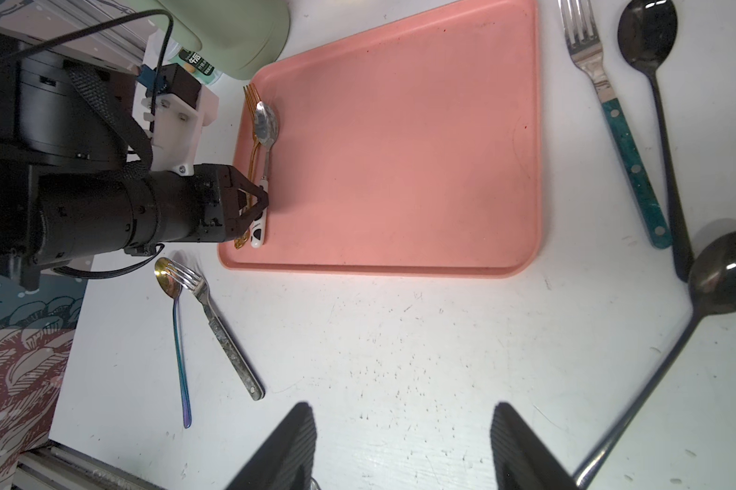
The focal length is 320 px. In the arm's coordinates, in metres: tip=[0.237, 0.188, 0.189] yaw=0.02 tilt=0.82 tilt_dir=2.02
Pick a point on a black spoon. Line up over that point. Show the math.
Black spoon: at (648, 23)
Spot straight below the gripper: (493, 366)
Gap right in the picture ≈ 0.137 m
Gap up in the picture ≈ 0.243 m
Picture right, in the arm's axes = (cos(yaw), sin(yaw)) = (cos(0.02), sin(0.02)) = (1.000, 0.020)
Picture up, in the arm's axes = (-sin(yaw), cos(yaw)) = (-0.020, 1.000)
Move = gap right × picture right + gap up × picture up = 0.137 × (1.000, 0.020) + 0.243 × (-0.020, 1.000) = (0.132, 0.246) m
Target = tip + move = (0.237, 0.188) + (0.132, 0.246) = (0.369, 0.434) m
Distance to move = √(0.132² + 0.246²) = 0.279 m
Lined up before the move (within 0.02 m)? 0.279 ≥ 0.02, so no
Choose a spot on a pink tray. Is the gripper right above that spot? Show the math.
Pink tray: at (405, 185)
Spot straight below the gripper: (493, 366)
Gap right in the picture ≈ -0.077 m
Gap up in the picture ≈ 0.159 m
Picture right, in the arm's axes = (cos(yaw), sin(yaw)) = (cos(0.02), sin(0.02)) = (1.000, 0.020)
Picture up, in the arm's axes = (-sin(yaw), cos(yaw)) = (-0.020, 1.000)
Move = gap right × picture right + gap up × picture up = -0.077 × (1.000, 0.020) + 0.159 × (-0.020, 1.000) = (-0.080, 0.157) m
Target = tip + move = (0.237, 0.188) + (-0.080, 0.157) = (0.157, 0.345) m
Distance to move = √((-0.080)² + 0.157²) = 0.176 m
Lined up (within 0.02 m)? 0.176 ≥ 0.02, so no
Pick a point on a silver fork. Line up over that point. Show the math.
Silver fork: at (185, 276)
Spot straight below the gripper: (493, 366)
Gap right in the picture ≈ -0.394 m
Gap up in the picture ≈ 0.088 m
Picture right, in the arm's axes = (cos(yaw), sin(yaw)) = (cos(0.02), sin(0.02)) = (1.000, 0.020)
Picture up, in the arm's axes = (-sin(yaw), cos(yaw)) = (-0.020, 1.000)
Move = gap right × picture right + gap up × picture up = -0.394 × (1.000, 0.020) + 0.088 × (-0.020, 1.000) = (-0.396, 0.080) m
Target = tip + move = (0.237, 0.188) + (-0.396, 0.080) = (-0.159, 0.268) m
Distance to move = √((-0.396)² + 0.080²) = 0.404 m
Lined up before the move (within 0.02 m)? 0.404 ≥ 0.02, so no
